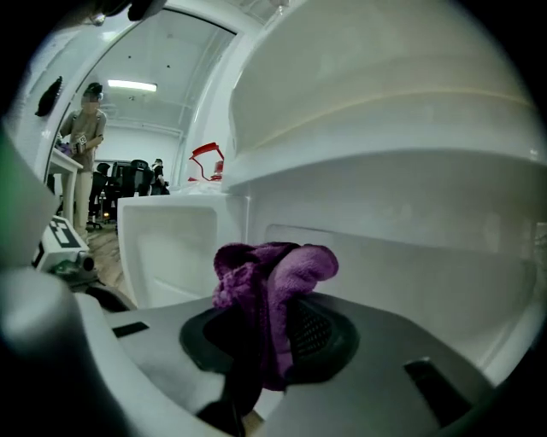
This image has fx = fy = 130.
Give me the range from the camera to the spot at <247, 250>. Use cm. approximately 9.2 cm
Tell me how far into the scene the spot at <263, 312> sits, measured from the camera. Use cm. approximately 8.0 cm
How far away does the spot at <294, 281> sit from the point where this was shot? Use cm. approximately 8.1 cm
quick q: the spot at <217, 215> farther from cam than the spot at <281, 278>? yep
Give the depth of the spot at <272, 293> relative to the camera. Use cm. approximately 8.1 cm
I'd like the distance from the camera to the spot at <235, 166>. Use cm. approximately 9.5 cm
